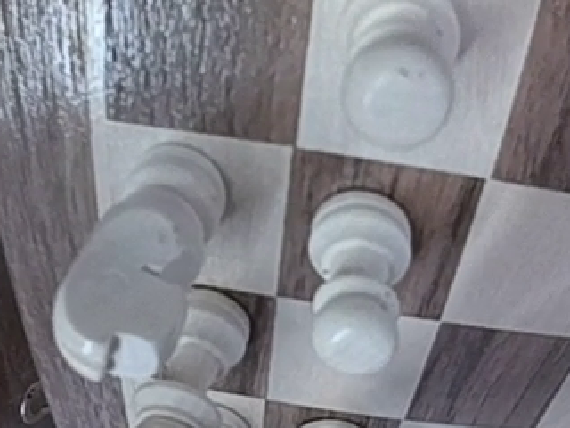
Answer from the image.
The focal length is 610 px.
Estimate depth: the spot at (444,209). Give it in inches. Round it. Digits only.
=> 4
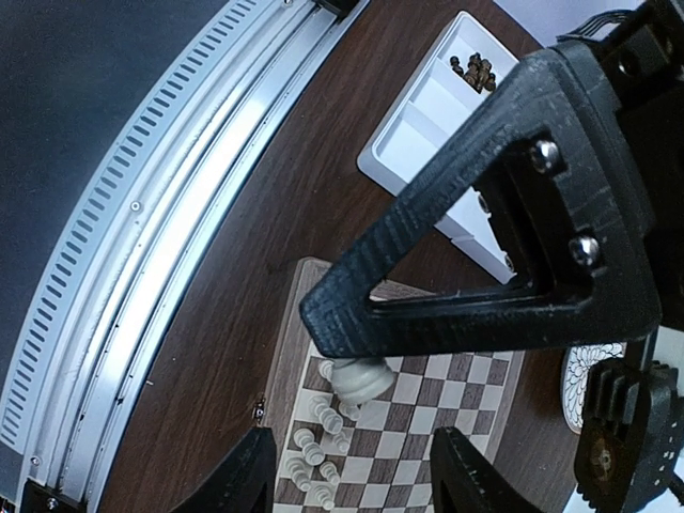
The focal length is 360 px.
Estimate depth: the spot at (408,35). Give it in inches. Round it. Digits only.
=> 16
